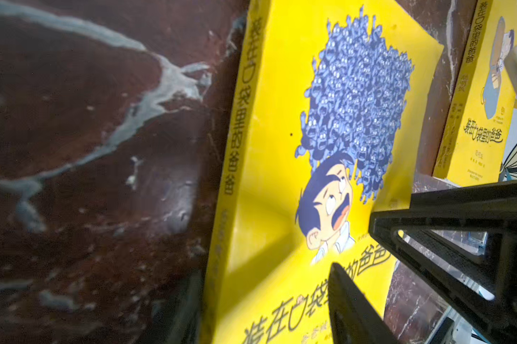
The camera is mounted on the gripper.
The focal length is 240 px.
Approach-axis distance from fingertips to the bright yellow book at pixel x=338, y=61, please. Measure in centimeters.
about 4.8 cm

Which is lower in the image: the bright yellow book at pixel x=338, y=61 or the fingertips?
the fingertips

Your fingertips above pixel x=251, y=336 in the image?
yes

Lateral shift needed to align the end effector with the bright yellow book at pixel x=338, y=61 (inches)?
right by 1.3 in

